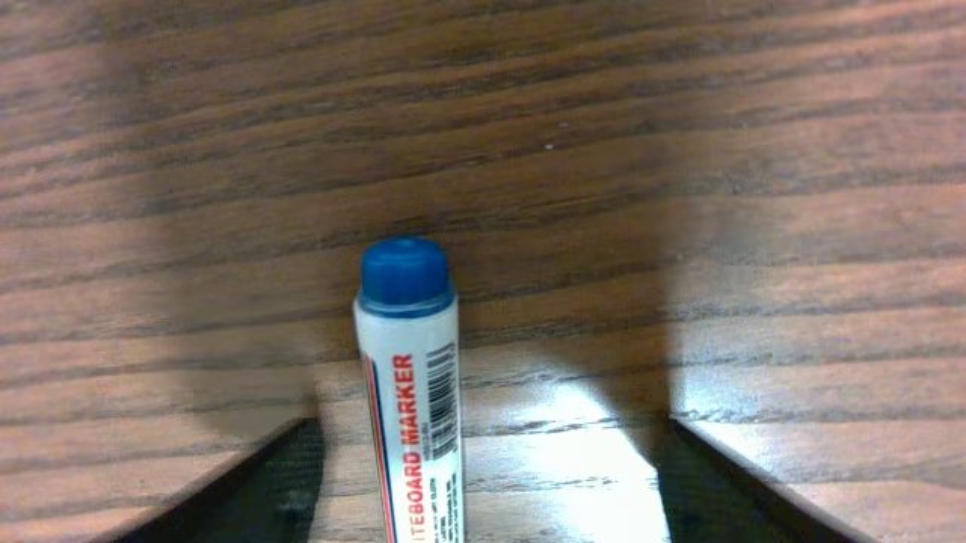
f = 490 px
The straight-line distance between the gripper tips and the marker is 27 mm.
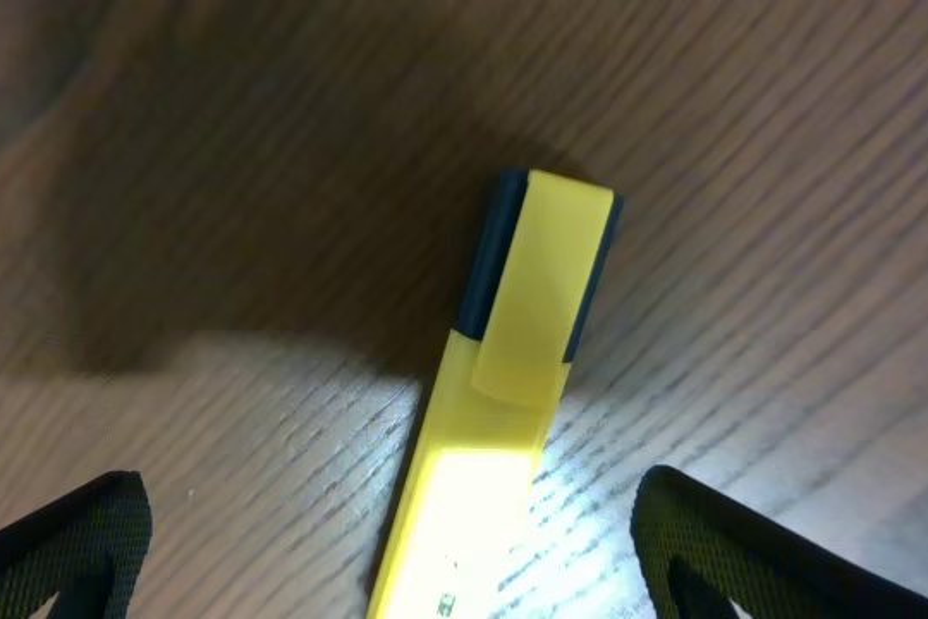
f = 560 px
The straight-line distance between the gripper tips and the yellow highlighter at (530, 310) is 44 mm.
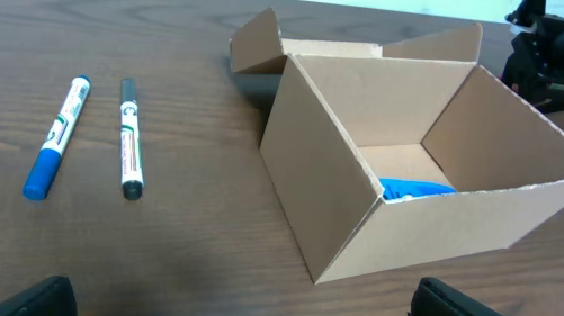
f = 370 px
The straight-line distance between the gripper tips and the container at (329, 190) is 152 mm.
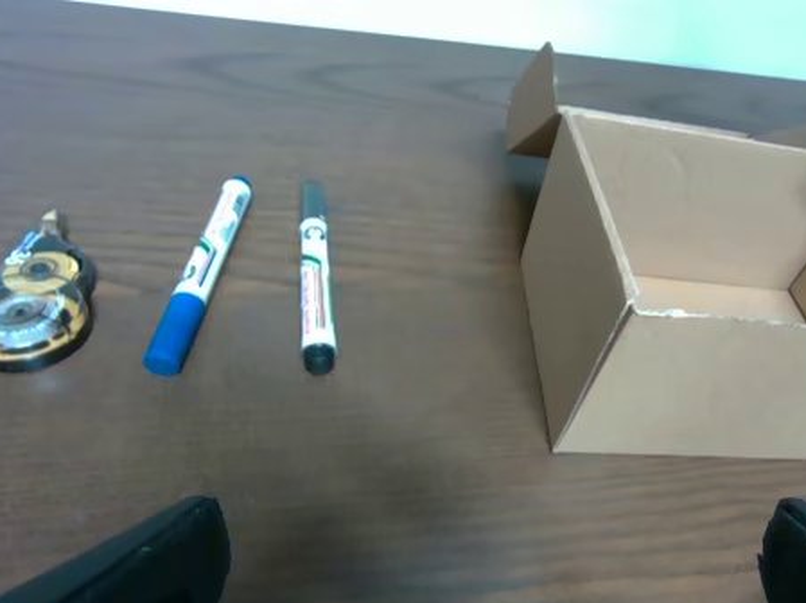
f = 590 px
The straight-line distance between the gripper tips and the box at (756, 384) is 186 mm.
